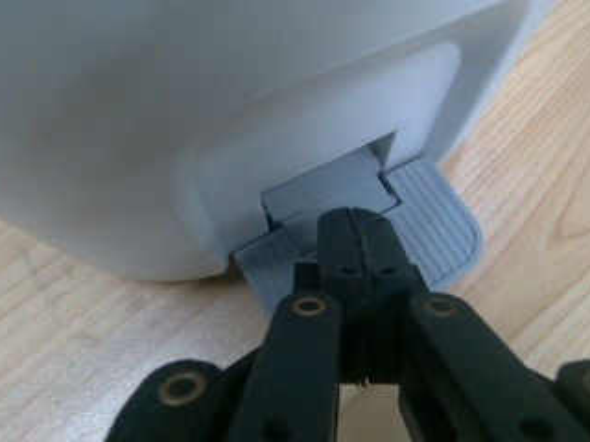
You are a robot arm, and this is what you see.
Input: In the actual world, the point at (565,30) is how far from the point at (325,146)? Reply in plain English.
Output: Around 143 millimetres, point to point.
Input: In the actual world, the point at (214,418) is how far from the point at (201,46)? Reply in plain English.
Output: Around 47 millimetres, point to point.
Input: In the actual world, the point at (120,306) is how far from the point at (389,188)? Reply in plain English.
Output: Around 88 millimetres, point to point.
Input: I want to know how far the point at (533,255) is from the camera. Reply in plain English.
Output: 123 millimetres.
